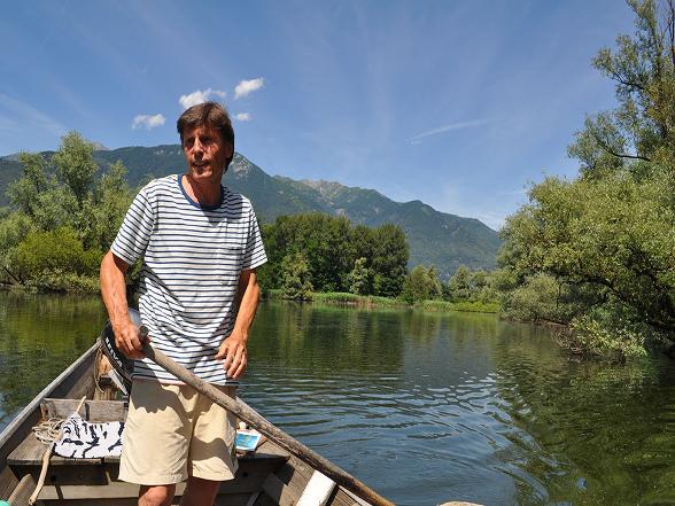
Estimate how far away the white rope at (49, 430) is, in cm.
479.3
